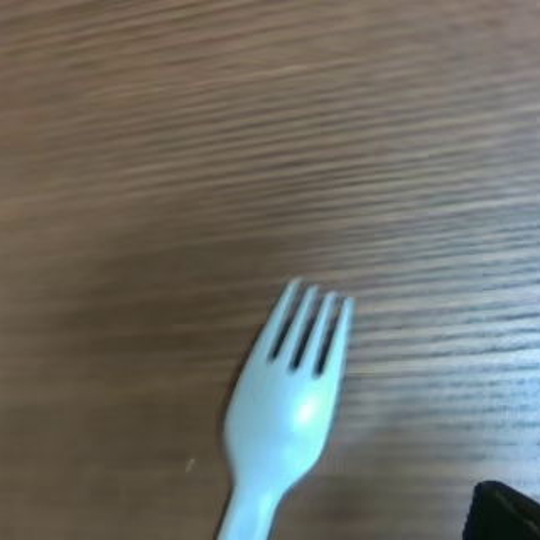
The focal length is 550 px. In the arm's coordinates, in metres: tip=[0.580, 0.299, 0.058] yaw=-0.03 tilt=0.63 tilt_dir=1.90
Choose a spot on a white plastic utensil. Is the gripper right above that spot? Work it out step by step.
White plastic utensil: at (277, 424)
Where the gripper would land: (261, 454)
Error right in the image ≈ 0.005 m
Error up in the image ≈ 0.008 m
Image right, in the arm's axes = (cos(yaw), sin(yaw)) = (cos(-0.03), sin(-0.03)) = (1.000, -0.030)
Image up, in the arm's axes = (-sin(yaw), cos(yaw)) = (0.030, 1.000)
Move = error right × image right + error up × image up = 0.005 × (1.000, -0.030) + 0.008 × (0.030, 1.000) = (0.005, 0.008) m
New position = tip + move = (0.580, 0.299) + (0.005, 0.008) = (0.585, 0.307) m
Distance to move = √(0.005² + 0.008²) = 0.009 m
Lined up (within 0.02 m)? 0.009 < 0.02, so yes
